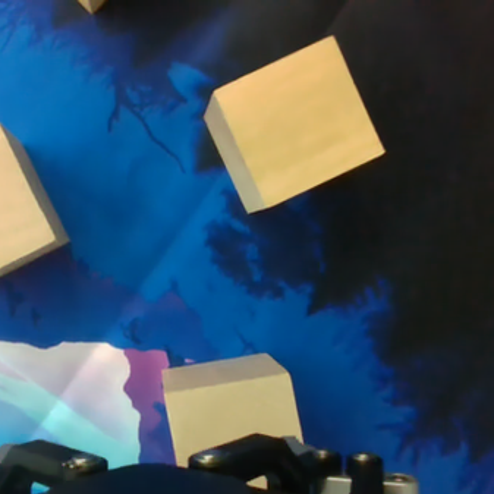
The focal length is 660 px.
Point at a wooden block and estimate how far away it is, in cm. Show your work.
Location: (229, 396)
Endpoints: (169, 418), (293, 394)
Size in pixels = √((293 - 169)² + (418 - 394)²) = 126 px
Physical size ≈ 5.7 cm
Distance from the camera = focal length · physical size / size in pixels = 660 · 5.7 / 126 = 29.9 cm
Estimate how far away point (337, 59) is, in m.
0.300
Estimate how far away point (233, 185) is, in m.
0.357
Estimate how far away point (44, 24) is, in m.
0.353
